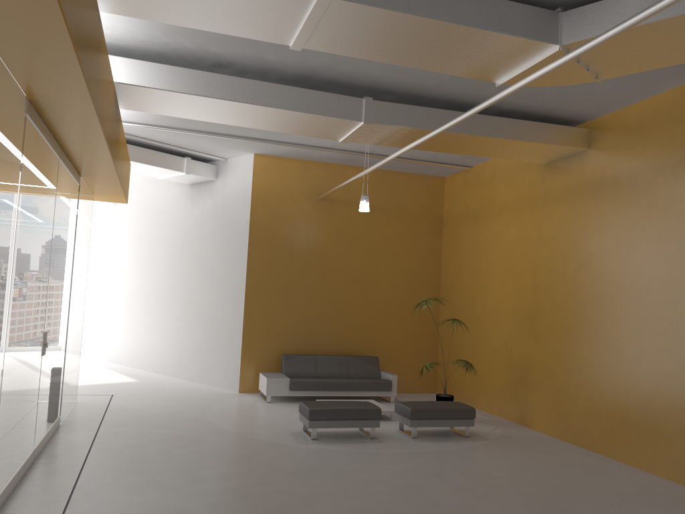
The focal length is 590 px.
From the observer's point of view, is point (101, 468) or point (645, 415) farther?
point (645, 415)

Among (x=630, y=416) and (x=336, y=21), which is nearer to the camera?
(x=336, y=21)

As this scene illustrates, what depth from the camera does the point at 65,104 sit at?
15.8 ft

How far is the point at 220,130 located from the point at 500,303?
218 inches

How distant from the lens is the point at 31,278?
5.40 m

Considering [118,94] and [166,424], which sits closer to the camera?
[118,94]

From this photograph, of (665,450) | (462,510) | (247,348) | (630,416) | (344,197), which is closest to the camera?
(462,510)

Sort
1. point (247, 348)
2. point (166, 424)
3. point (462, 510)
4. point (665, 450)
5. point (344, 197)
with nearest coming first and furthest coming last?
point (462, 510) → point (665, 450) → point (166, 424) → point (247, 348) → point (344, 197)

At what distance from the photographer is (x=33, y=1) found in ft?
10.1

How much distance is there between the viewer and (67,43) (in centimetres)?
359

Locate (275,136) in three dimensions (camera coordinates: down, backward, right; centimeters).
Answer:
(-203, -1002, -112)

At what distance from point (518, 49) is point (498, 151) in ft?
11.2

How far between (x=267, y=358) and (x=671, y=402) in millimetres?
6813

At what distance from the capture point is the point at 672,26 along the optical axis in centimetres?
468

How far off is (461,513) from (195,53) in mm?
5497

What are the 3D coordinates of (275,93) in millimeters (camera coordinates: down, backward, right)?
(-1925, -6982, -783)

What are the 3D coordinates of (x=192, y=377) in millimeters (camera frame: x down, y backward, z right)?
(2430, -12005, -3026)

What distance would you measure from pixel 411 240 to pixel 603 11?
24.7ft

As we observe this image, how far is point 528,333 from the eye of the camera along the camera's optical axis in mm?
9338

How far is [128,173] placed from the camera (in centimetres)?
977

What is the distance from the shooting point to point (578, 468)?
22.7 ft

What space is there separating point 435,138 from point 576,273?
2780 millimetres

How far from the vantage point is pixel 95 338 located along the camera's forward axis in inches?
591
